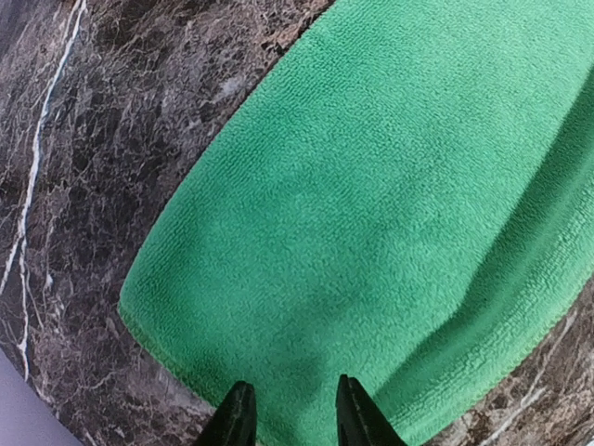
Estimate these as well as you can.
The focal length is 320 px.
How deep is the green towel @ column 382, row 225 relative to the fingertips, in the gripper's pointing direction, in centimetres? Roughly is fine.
3cm from the fingertips.
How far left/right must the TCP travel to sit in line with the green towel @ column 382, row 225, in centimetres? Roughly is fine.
3cm right or so.
